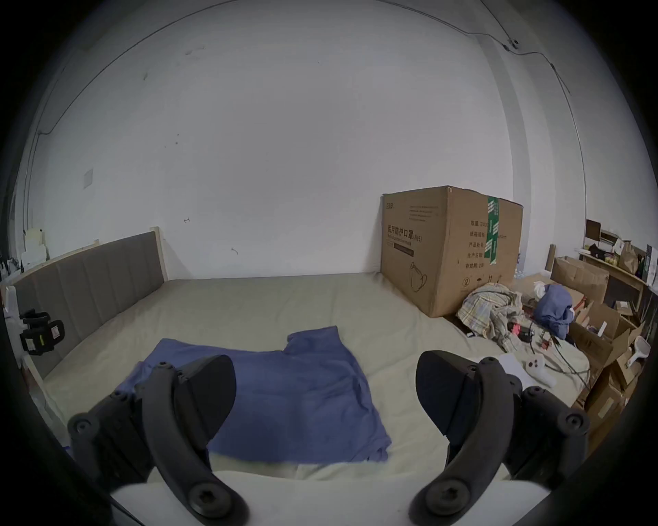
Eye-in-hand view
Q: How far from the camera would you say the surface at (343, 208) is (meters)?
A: around 1.130 meters
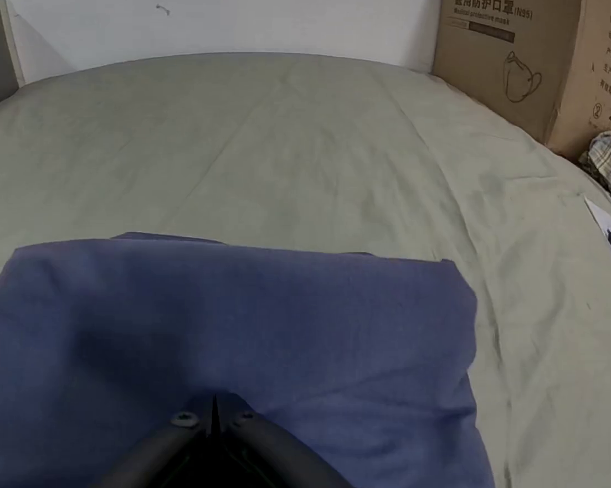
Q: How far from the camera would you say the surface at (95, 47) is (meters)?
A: around 0.774 meters
